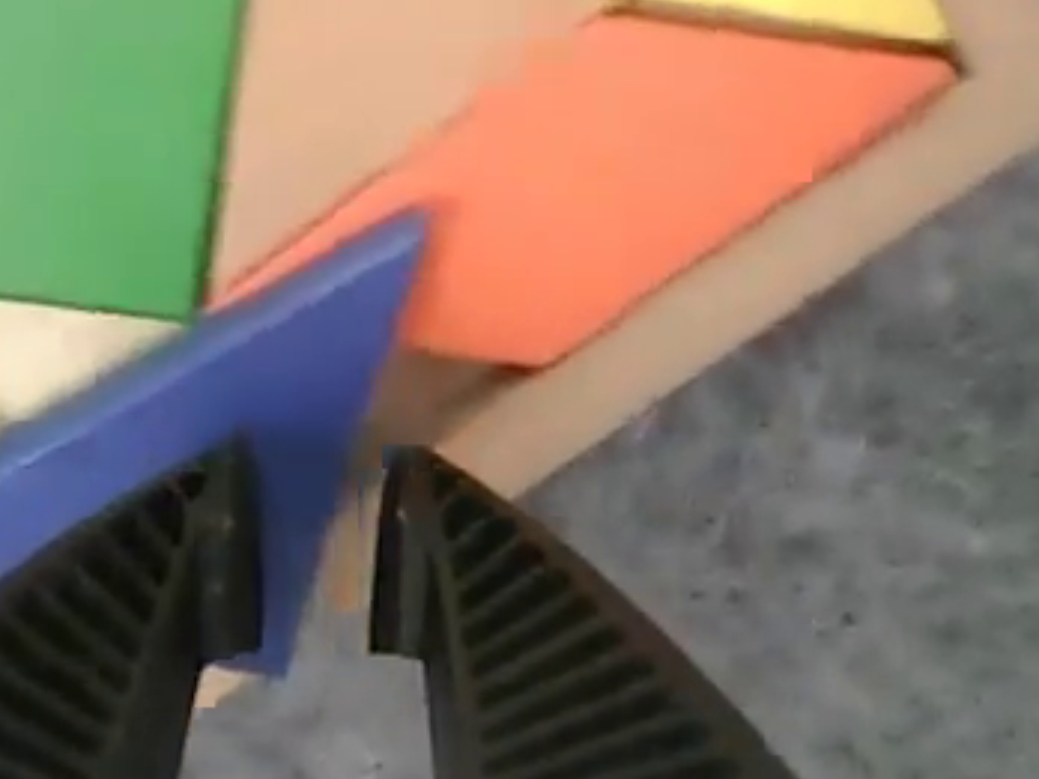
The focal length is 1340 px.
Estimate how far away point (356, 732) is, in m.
0.15
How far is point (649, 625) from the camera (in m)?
0.10
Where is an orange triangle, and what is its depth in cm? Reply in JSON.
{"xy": [637, 174], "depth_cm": 13.2}
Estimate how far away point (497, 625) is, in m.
0.10
